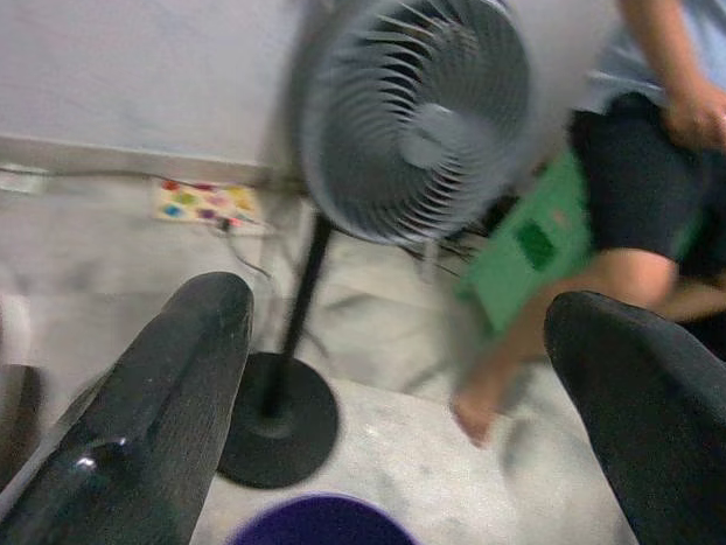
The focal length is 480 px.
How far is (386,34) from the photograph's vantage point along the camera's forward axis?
0.40m

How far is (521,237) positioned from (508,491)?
59.7 cm

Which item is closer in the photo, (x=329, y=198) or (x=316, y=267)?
(x=329, y=198)

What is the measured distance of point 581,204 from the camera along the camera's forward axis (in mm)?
1043

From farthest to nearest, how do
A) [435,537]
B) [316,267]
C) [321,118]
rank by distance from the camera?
[435,537]
[316,267]
[321,118]

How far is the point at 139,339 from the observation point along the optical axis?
71 millimetres

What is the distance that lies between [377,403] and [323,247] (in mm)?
500

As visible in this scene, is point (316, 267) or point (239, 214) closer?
point (316, 267)

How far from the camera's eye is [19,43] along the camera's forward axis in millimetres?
1037

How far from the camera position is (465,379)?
1183mm

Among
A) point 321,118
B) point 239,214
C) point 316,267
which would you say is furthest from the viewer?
point 239,214

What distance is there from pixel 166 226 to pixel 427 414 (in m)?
0.79

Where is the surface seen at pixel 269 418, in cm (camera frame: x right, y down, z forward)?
(-17.9, 27.8, 90.8)

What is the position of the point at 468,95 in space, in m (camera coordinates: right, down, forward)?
(0.102, -0.171, 0.461)

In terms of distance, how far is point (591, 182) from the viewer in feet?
3.00

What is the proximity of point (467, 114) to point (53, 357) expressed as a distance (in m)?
0.83

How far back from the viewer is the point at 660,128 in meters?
0.86

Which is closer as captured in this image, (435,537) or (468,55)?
(468,55)

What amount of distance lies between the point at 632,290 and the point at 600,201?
0.18m

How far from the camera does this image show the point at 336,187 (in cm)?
46.6

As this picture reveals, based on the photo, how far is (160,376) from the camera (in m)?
0.06

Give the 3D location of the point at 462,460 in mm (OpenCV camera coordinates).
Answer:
(213, 402, 1013)

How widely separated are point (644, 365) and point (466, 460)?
3.404 ft
